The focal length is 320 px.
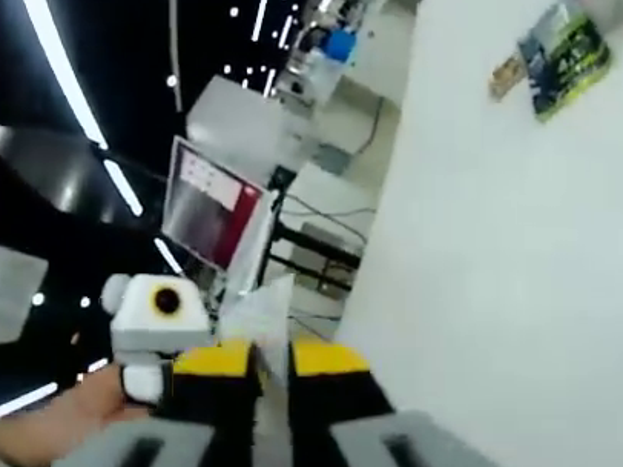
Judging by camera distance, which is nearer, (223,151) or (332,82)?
(332,82)

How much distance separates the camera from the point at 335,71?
9.797ft

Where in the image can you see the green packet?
(568, 59)

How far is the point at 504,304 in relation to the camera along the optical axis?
23.0cm

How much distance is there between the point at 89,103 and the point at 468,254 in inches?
108.42

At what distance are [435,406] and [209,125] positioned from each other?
15.697 feet

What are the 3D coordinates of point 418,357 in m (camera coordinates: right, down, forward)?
(0.112, 0.129, 0.305)

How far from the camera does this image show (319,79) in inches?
128.58

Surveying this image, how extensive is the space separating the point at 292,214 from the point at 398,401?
1.787m

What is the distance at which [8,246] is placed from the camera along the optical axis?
1606 millimetres

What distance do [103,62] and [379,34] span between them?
2559 millimetres

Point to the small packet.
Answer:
(505, 76)

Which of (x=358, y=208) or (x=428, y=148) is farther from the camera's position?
(x=358, y=208)

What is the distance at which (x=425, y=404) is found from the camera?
253mm

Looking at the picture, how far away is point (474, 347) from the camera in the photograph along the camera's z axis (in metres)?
0.239

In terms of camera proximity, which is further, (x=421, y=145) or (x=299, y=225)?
(x=299, y=225)

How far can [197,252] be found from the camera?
0.848 meters

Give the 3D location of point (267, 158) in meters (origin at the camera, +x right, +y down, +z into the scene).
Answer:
(-0.622, -1.069, 4.511)

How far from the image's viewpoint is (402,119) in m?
0.697
